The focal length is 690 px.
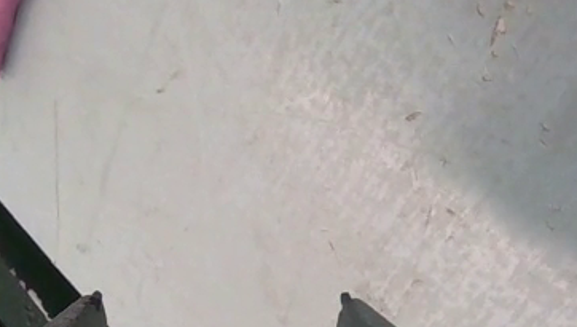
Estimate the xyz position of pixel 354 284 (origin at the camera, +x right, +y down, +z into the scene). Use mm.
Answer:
(19, 35, 200)

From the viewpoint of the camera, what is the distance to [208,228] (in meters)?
0.23

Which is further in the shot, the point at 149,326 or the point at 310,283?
the point at 149,326

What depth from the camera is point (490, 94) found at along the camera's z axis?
0.16 meters

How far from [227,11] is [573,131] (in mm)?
101

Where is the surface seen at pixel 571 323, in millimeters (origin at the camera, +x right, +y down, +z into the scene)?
(66, 38, 164)

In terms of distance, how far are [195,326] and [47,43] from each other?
4.78 inches

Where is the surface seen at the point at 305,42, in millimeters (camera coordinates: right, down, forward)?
(4, -32, 192)

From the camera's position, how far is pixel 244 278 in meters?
0.23

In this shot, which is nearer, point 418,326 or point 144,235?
point 418,326

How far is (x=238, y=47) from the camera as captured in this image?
0.675 feet

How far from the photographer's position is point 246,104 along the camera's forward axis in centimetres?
20.9

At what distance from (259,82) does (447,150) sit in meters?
0.06

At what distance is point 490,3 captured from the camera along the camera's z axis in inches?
6.31

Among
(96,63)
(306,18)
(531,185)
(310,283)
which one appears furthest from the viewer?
(96,63)

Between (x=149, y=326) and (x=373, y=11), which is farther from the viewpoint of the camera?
(x=149, y=326)

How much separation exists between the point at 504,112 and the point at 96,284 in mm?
187

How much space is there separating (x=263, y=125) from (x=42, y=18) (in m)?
0.11

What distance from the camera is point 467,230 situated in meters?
0.17

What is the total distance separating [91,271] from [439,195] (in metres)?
0.16

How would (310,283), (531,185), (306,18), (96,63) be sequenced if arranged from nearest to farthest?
1. (531,185)
2. (306,18)
3. (310,283)
4. (96,63)

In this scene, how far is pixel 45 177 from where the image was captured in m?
0.28

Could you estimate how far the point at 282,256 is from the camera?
0.21m
